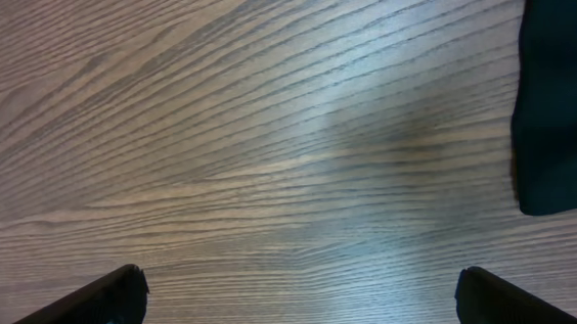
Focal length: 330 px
[request] What move in the plane normal to the approach direction makes the tool tip face the black garment located at (x=571, y=128) head-on?
[reply] 160 millimetres to the right / 8 millimetres up
[request] would 90 millimetres of forward travel leave the gripper short of the black garment located at (x=571, y=128)
[reply] Yep
